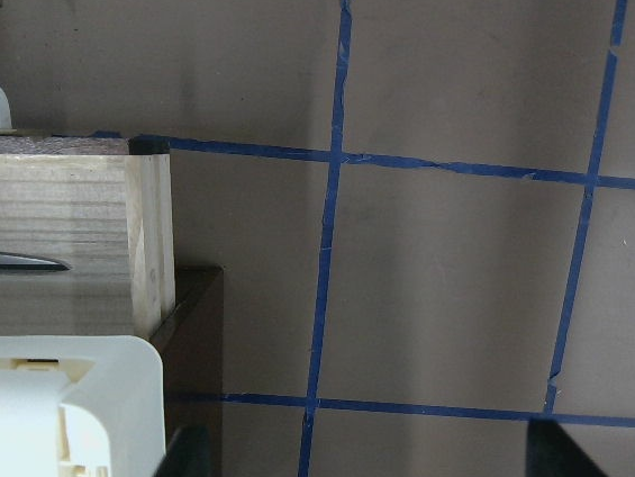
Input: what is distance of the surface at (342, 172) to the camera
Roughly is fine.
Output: about 19 inches
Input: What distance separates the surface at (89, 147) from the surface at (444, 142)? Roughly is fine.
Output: about 12 inches
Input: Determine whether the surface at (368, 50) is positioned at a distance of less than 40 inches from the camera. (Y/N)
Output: Y
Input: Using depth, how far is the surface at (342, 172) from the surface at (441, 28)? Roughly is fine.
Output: about 6 inches
